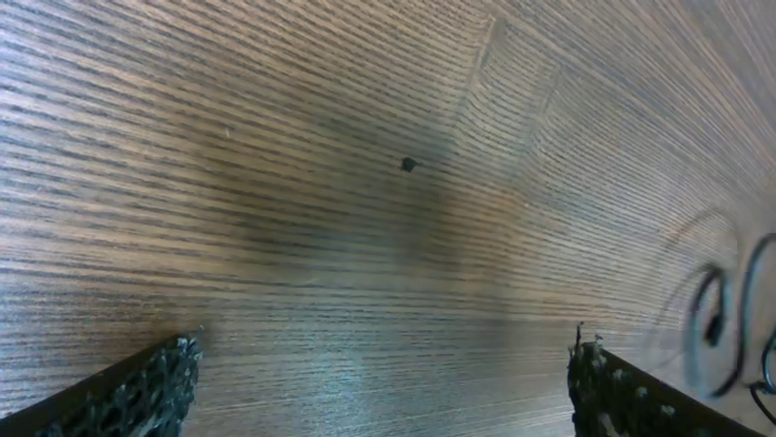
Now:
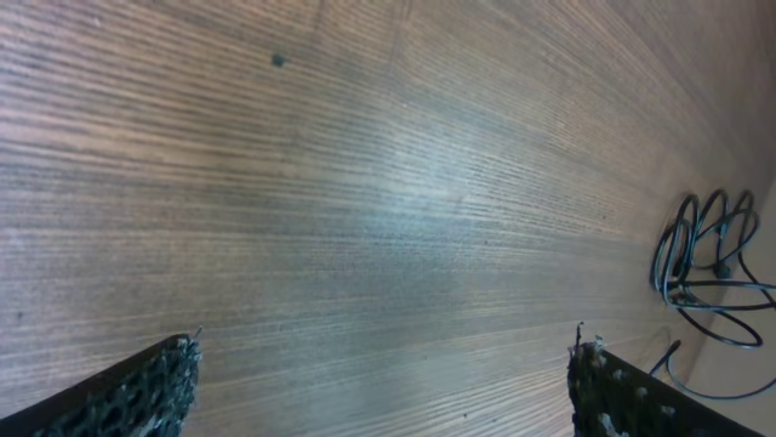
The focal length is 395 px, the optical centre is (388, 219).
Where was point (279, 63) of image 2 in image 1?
[409, 167]
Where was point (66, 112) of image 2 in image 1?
[179, 234]
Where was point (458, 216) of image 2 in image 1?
[558, 318]
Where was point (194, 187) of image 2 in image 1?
[299, 307]
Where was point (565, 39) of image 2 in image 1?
[694, 125]
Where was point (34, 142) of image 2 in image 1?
[141, 269]
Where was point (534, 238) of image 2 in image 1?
[626, 334]
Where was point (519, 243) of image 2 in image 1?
[611, 340]
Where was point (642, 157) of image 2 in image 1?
[745, 242]
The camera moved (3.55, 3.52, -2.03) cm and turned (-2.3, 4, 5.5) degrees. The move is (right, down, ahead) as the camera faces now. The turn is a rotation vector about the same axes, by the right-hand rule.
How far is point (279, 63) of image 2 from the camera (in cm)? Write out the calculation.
Same point in image 1: (409, 167)
Lens distortion: small
Without the rotation = (409, 167) rotated by (2.3, -4, -5.5) degrees = (376, 150)
Parallax in x = 376 − 279 = 97 px
Pixels from centre = 376 − 388 = -12 px
Depth = (focal length × move right − pixels from centre × move ahead) / parallax = (395 × 3.55 − (-12) × (-2.03)) / 97 = (1402.25 − 24.36) / 97 = 1377.89 / 97 = 14.2 cm
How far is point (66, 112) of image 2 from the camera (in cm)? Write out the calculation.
Same point in image 1: (179, 234)
Lens distortion: small
Without the rotation = (179, 234) rotated by (2.3, -4, -5.5) degrees = (145, 241)
Parallax in y = 241 − 112 = 129 px
Pixels from centre = 241 − 219 = 22 px
Depth = (focal length × move down − pixels from centre × move ahead) / parallax = (395 × 3.52 − 22 × (-2.03)) / 129 = (1390.4 − (-44.66)) / 129 = 1435.06 / 129 = 11.1 cm
